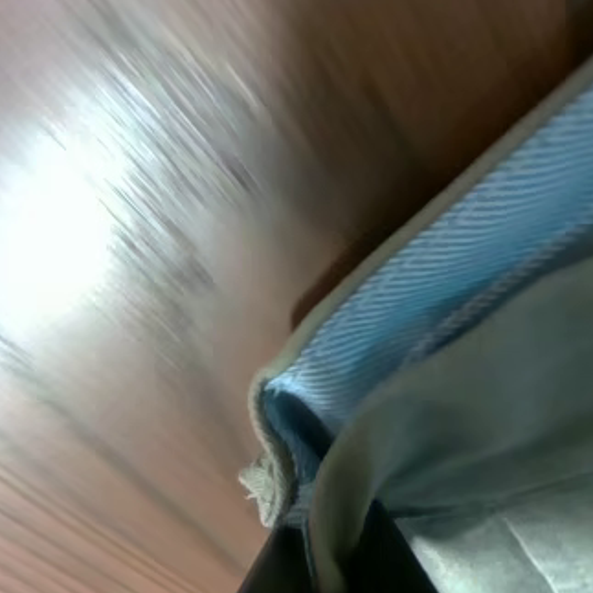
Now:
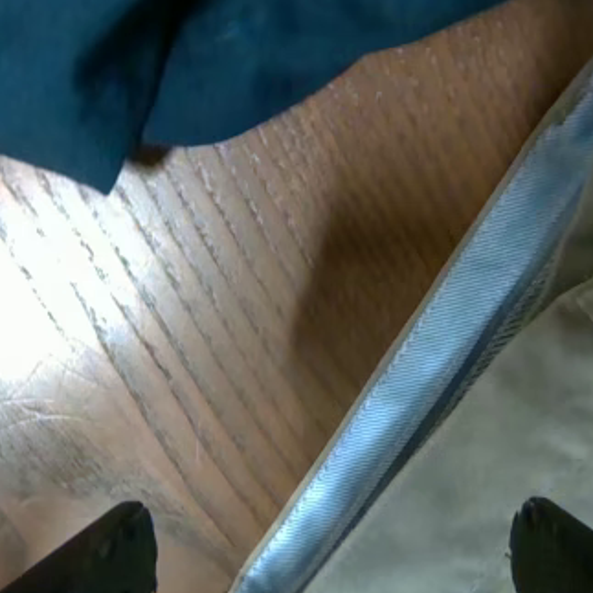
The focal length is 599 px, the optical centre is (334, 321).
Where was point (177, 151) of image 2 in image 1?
out of view
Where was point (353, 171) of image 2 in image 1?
out of view
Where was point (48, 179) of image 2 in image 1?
out of view
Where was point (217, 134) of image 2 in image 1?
out of view
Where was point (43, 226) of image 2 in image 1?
out of view
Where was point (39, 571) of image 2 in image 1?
on the gripper
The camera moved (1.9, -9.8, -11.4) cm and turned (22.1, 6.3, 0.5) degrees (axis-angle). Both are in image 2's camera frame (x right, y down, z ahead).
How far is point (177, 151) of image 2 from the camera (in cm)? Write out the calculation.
Match in image 1: out of view, so can't triangulate
Depth ≈ 13.6 cm
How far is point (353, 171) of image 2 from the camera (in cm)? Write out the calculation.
Match in image 1: out of view, so can't triangulate
Depth ≈ 14.0 cm
